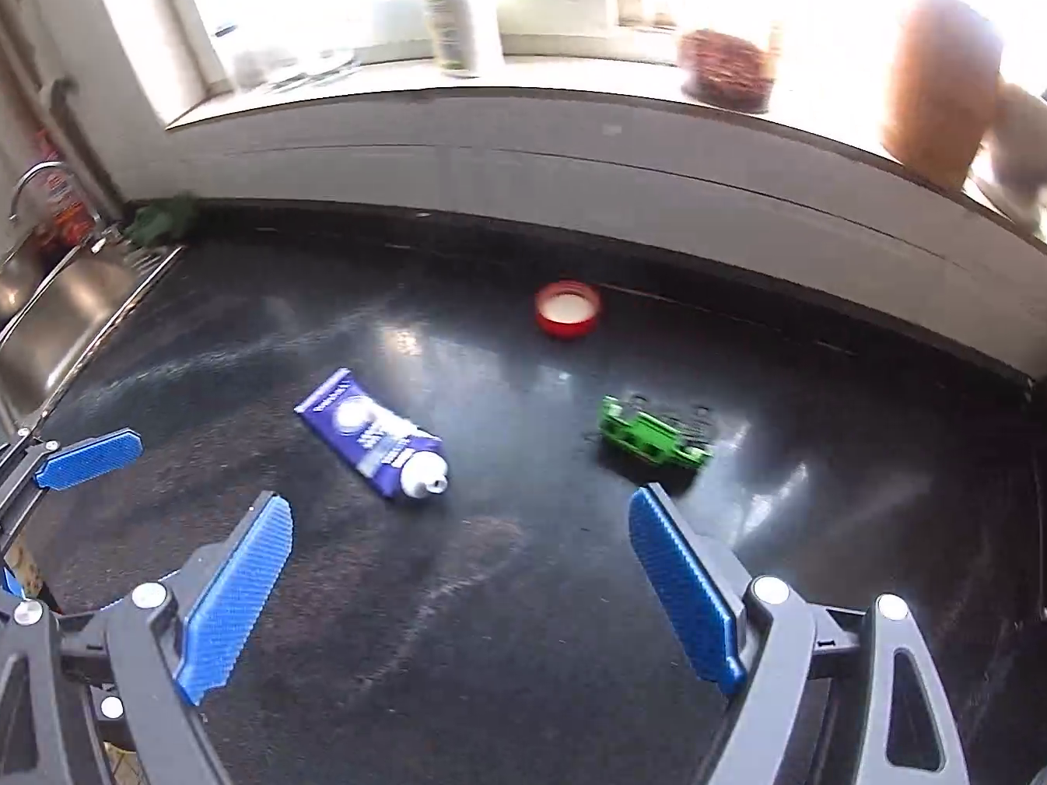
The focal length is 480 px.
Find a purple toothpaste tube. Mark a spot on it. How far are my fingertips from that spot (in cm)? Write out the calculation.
Where the fingertips would meet: pixel (467, 501), depth ≈ 12.9 cm
Purple toothpaste tube: pixel (392, 454), depth ≈ 32.9 cm
Forward = object depth − fingertip depth = 32.9 − 12.9 = 20.0 cm
Right of the fingertips ≈ -5.1 cm
Down from the fingertips ≈ 2.3 cm
Straight-line distance = √(forward² + right² + down²) = √(20.0² + (-5.1)² + 2.3²) = 20.8 cm
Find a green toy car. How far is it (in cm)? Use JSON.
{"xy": [682, 440], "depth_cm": 27.6}
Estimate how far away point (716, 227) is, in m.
0.327
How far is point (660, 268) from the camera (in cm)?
36.7
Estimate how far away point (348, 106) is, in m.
0.392
